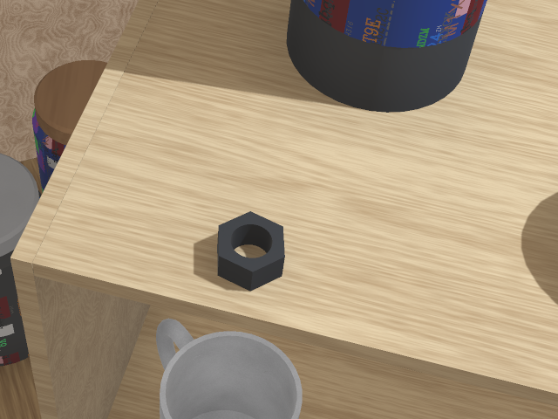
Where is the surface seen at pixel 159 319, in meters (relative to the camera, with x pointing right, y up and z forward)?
(-0.078, -0.071, 0.683)

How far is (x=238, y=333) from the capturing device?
576 mm

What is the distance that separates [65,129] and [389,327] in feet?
0.914

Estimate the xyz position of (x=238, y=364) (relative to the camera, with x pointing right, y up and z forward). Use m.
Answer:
(-0.023, -0.088, 0.598)

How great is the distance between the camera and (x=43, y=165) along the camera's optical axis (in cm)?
64.7

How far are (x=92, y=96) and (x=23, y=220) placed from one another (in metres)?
0.135

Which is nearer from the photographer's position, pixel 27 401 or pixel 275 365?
pixel 275 365

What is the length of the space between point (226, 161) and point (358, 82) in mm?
70

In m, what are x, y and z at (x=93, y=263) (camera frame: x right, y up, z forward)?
(-0.073, -0.021, 0.414)

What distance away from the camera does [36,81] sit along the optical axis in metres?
1.142

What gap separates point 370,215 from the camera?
44.1cm

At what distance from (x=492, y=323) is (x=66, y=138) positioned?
0.992ft

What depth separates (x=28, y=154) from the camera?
122.5 cm

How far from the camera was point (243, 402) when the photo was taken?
0.632 meters

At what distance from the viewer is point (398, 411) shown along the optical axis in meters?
0.656

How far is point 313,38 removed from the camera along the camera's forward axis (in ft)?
1.530

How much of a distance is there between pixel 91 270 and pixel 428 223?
141 mm

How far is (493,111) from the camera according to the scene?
48.6cm

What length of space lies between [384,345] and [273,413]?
0.230 m
